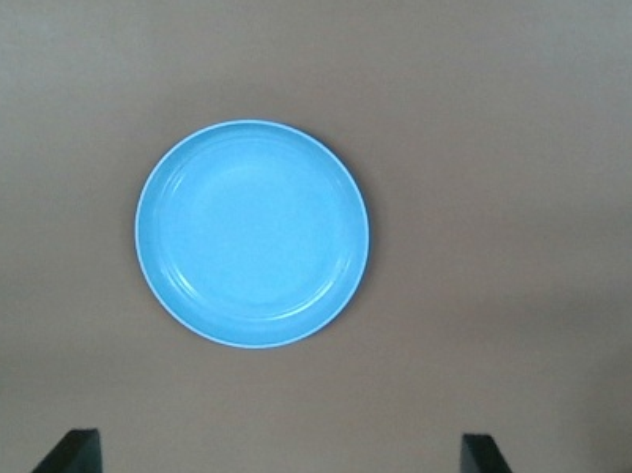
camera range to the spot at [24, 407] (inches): 23
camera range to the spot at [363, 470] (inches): 23
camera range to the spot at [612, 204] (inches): 21
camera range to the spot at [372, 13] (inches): 20
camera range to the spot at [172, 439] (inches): 23
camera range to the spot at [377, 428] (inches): 23
